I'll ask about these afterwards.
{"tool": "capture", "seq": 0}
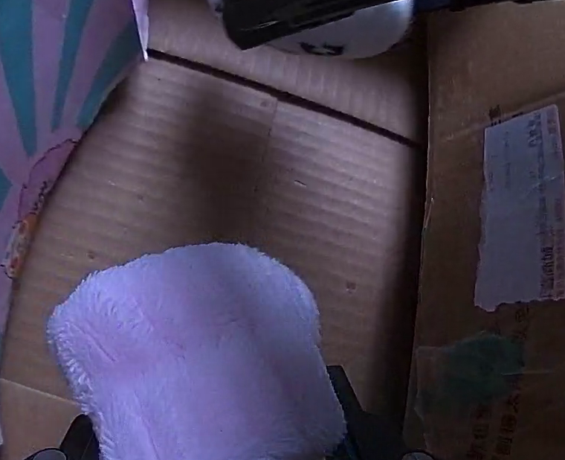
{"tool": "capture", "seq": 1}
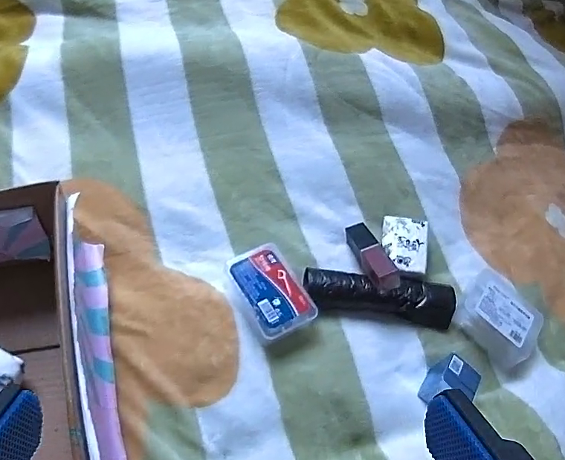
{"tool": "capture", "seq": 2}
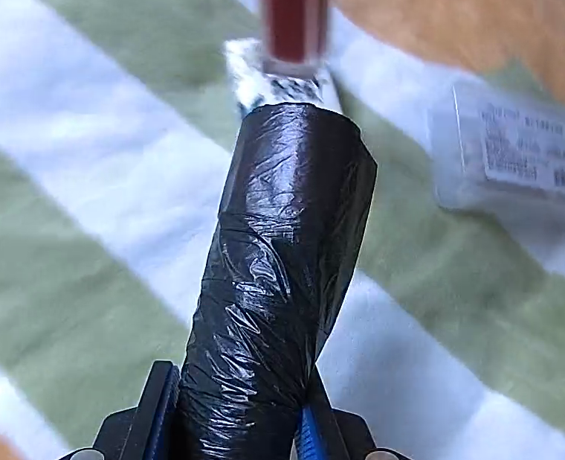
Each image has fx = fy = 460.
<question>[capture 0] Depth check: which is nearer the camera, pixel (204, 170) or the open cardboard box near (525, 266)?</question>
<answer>The closer one is the open cardboard box near (525, 266).</answer>
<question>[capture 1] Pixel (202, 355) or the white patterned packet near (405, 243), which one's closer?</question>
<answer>I'd say pixel (202, 355).</answer>
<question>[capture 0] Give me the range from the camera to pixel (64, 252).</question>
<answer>Maybe 146 millimetres.</answer>
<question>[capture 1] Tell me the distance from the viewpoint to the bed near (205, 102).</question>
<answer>485 millimetres or so.</answer>
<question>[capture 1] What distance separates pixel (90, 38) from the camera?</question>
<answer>Around 489 millimetres.</answer>
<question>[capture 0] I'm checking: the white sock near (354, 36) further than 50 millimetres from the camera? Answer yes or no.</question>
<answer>yes</answer>
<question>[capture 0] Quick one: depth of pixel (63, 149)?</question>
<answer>Looks like 137 millimetres.</answer>
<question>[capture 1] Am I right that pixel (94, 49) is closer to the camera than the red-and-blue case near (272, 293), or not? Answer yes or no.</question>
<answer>no</answer>
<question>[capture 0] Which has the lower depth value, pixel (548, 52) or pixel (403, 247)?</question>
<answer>Pixel (548, 52) is in front.</answer>
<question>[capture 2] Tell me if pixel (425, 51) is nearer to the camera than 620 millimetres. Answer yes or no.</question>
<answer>yes</answer>
